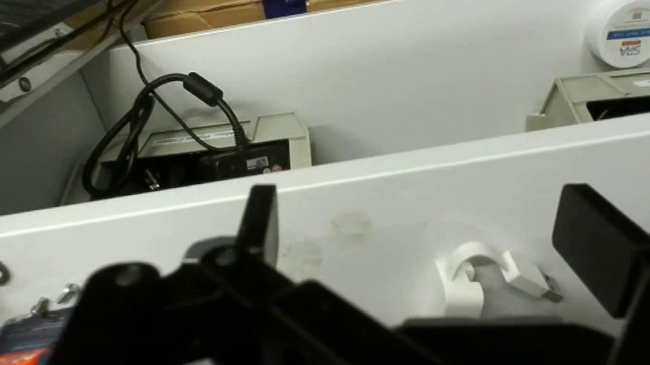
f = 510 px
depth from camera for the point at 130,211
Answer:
~21.6 centimetres
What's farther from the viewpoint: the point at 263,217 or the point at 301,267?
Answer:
the point at 301,267
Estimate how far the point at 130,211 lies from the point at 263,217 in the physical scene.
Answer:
~10.4 centimetres
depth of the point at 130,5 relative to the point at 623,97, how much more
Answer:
~17.7 centimetres
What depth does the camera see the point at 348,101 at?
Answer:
~51.7 centimetres
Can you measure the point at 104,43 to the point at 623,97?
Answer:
~44.7 centimetres
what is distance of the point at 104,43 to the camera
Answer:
~48.2 centimetres
